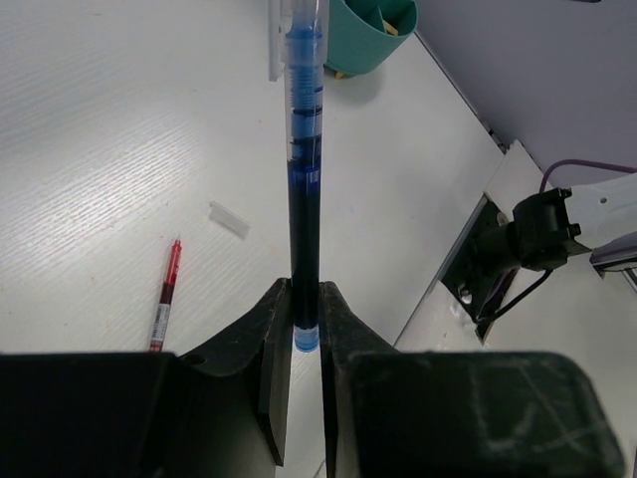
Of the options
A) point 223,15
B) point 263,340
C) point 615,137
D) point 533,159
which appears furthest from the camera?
point 533,159

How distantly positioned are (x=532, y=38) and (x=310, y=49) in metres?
0.694

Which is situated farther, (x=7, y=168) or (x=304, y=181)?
(x=7, y=168)

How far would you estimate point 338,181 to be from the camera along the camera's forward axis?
1.534 feet

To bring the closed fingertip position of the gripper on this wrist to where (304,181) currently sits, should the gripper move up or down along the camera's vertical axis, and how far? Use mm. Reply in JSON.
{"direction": "up", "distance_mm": 34}

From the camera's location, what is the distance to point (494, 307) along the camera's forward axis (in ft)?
1.816

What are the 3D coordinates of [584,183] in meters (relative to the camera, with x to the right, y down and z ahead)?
(0.487, -0.113, 0.714)

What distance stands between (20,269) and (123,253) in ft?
0.226

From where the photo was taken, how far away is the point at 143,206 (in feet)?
1.109

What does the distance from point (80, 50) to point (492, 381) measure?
0.433 meters

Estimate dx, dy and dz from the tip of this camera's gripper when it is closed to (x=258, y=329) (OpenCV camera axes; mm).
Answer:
(-9, 4, -55)

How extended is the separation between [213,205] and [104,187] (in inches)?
3.67

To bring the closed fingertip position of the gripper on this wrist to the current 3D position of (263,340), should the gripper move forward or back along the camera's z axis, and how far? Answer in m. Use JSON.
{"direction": "back", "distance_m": 0.062}

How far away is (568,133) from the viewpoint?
68.0cm

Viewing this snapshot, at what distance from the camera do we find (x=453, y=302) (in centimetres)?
51.3

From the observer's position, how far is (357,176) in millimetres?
488

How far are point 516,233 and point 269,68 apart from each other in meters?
0.366

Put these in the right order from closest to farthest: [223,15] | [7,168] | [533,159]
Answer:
[7,168] → [223,15] → [533,159]

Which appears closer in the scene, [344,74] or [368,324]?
[368,324]

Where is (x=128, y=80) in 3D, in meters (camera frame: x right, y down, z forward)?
(-0.181, -0.155, 0.364)

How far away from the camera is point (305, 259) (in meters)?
0.128

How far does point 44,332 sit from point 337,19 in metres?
0.413

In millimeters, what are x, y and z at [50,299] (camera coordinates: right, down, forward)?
(-199, 40, 283)

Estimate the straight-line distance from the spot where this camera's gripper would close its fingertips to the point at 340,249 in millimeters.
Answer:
292

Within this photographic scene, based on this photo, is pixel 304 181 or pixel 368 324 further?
pixel 368 324

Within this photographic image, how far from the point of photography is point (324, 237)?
0.433m

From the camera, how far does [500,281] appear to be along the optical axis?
57.5cm
